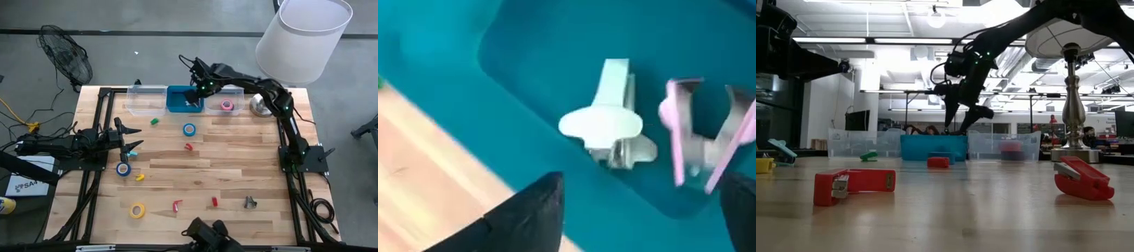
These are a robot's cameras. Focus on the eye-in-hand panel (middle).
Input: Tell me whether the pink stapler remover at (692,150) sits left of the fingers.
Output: no
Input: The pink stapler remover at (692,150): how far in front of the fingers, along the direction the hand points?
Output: 5.6 centimeters
